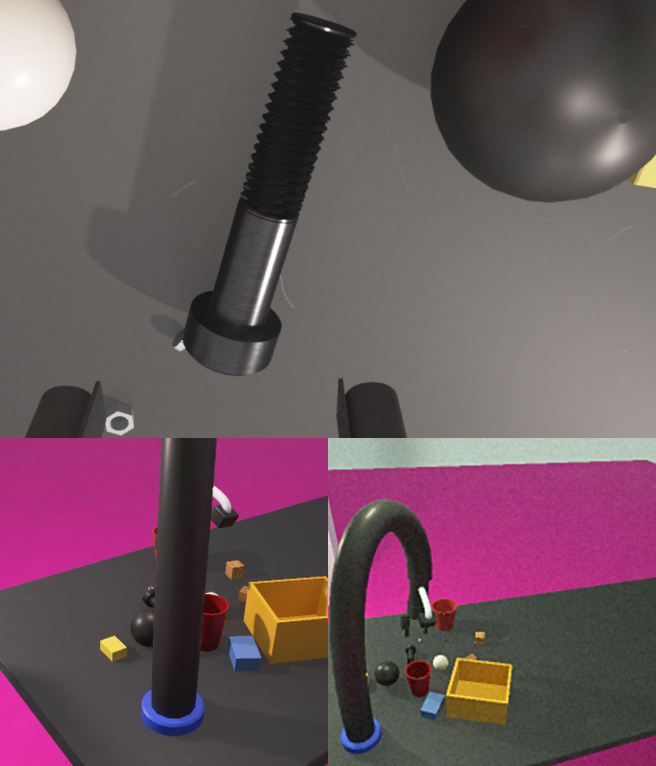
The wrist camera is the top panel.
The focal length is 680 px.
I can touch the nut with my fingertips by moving 48 mm to the left, 97 mm down and 90 mm forward.
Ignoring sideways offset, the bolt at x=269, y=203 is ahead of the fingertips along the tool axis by 85 mm.
